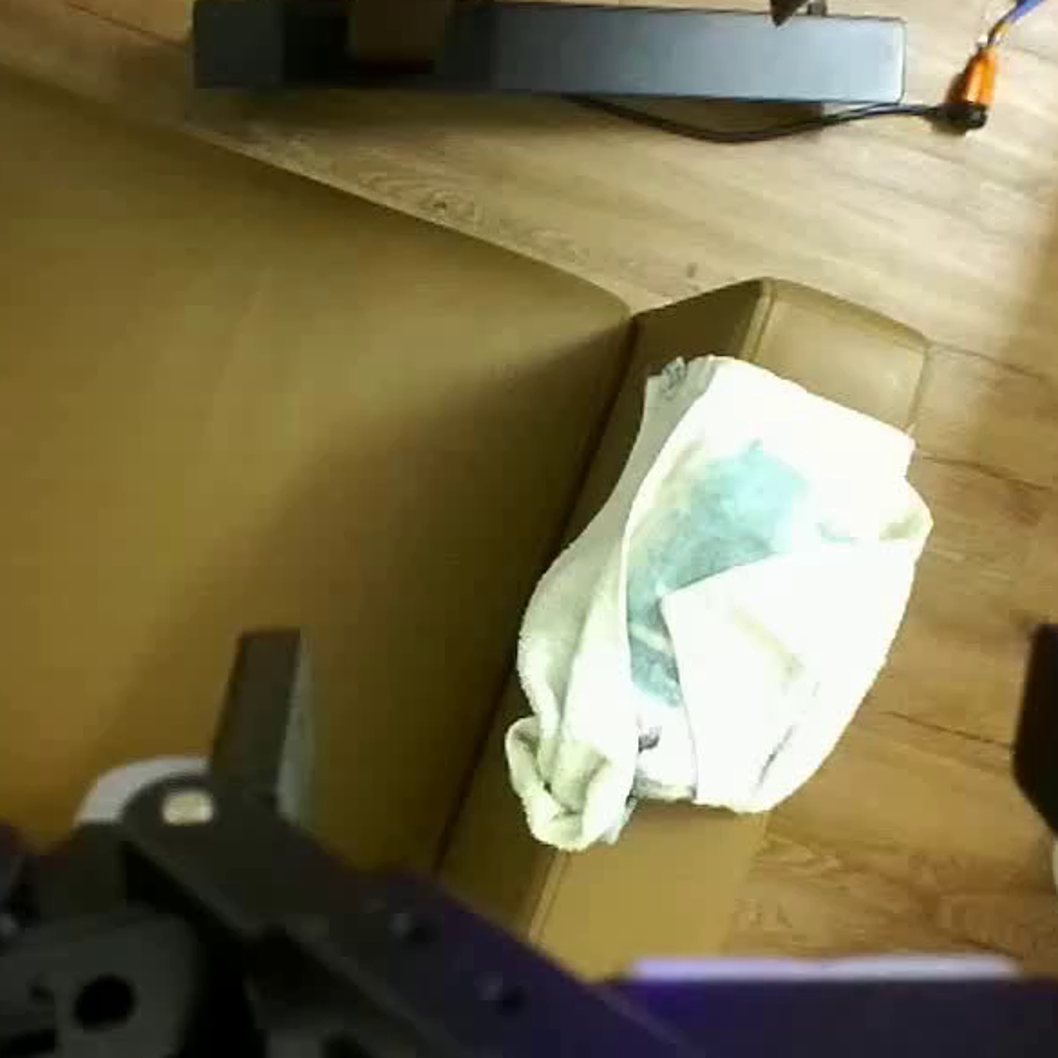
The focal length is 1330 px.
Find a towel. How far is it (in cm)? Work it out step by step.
Position in the image: (780, 624)
Endpoints: (600, 844), (823, 399)
Span in pixels = √((823 − 600)² + (844 − 399)²) = 498 px
Actual span ≈ 25.7 cm
Distance = focal length × actual span ÷ span in pixels = 1330 × 25.7 ÷ 498 = 68.6 cm
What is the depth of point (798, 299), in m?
0.668
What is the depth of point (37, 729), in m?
0.876
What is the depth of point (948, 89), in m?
1.341
